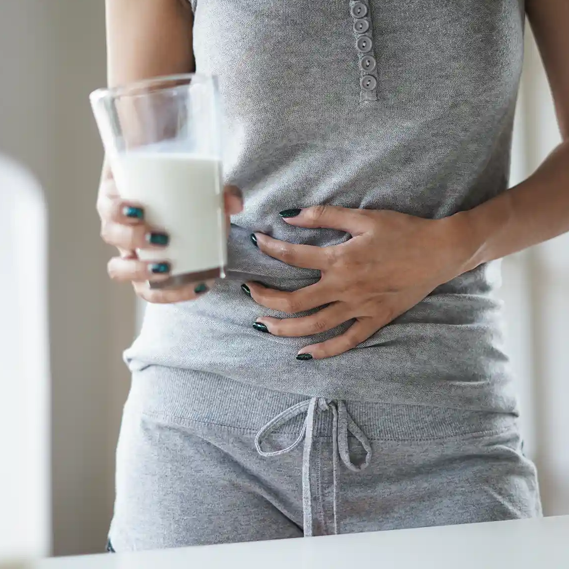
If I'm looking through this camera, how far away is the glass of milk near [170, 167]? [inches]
About 33.4 inches

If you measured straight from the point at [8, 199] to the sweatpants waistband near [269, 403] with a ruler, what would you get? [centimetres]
About 43.3 centimetres

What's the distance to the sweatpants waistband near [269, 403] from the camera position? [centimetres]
About 101.9 centimetres

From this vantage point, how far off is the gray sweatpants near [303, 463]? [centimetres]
About 100.5 centimetres

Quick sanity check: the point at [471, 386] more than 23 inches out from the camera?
Yes

